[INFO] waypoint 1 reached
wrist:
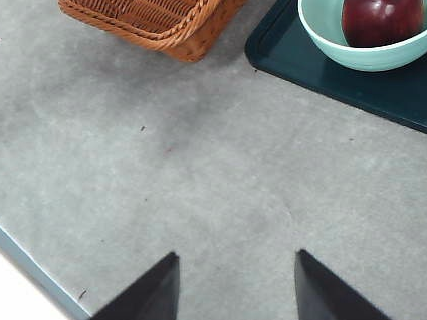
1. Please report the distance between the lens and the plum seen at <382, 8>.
Around 327mm
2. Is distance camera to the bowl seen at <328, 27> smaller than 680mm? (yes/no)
Yes
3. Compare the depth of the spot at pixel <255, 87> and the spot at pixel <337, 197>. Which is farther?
The spot at pixel <255, 87>
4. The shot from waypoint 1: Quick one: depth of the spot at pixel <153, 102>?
Around 448mm
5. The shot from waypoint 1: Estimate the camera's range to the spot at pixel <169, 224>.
Around 374mm
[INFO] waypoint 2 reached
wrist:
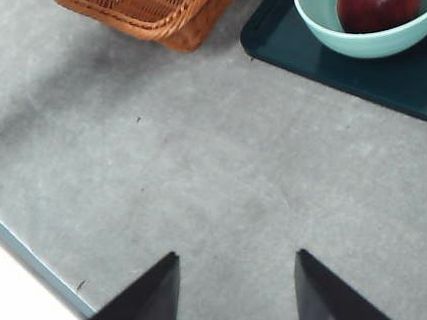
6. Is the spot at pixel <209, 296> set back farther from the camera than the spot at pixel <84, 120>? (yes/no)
No
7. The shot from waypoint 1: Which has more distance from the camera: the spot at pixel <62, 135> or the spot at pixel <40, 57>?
The spot at pixel <40, 57>
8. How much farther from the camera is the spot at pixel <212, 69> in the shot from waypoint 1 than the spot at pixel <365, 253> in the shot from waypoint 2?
140mm
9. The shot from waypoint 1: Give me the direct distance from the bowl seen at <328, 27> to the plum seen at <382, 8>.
Around 59mm
